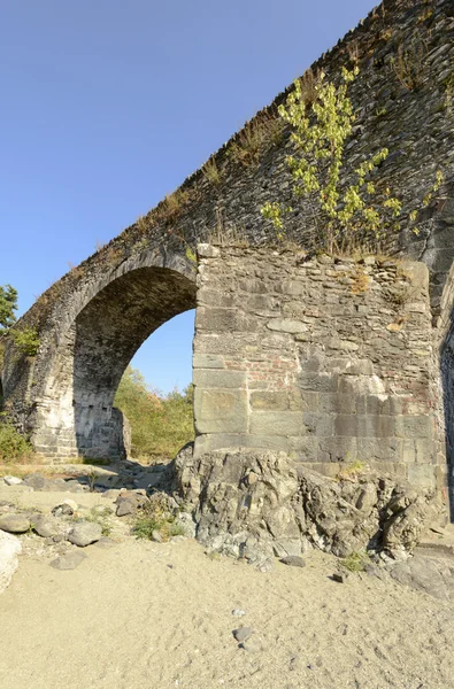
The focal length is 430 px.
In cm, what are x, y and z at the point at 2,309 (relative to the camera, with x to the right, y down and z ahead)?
(-1000, -156, 1934)

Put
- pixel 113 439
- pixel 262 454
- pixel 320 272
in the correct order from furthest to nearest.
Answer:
pixel 113 439
pixel 320 272
pixel 262 454

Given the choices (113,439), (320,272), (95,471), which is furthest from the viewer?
(113,439)

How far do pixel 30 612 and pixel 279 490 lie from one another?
210 cm

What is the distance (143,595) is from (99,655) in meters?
0.67

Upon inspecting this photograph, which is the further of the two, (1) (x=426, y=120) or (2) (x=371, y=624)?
(1) (x=426, y=120)

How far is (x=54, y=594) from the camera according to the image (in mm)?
2893

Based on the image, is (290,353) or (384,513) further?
(290,353)

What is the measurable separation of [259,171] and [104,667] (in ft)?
24.5

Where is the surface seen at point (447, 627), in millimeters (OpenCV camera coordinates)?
(1367, 1755, 2686)

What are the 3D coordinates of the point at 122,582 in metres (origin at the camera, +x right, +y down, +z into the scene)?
(-0.75, 1.71, 3.10)

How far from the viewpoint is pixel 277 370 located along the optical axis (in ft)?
14.9

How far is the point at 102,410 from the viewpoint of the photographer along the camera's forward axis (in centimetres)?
1273

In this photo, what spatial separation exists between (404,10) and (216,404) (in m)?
6.22

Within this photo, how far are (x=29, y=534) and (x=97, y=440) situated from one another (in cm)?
889

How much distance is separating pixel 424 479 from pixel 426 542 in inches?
29.1

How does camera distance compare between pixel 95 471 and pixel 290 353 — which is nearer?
pixel 290 353

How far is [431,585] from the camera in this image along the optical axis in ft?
10.6

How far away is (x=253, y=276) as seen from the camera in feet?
15.6

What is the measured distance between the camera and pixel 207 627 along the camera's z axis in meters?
2.58

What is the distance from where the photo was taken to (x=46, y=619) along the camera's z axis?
2.61m

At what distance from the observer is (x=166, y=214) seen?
9.52 metres

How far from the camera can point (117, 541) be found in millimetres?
3777
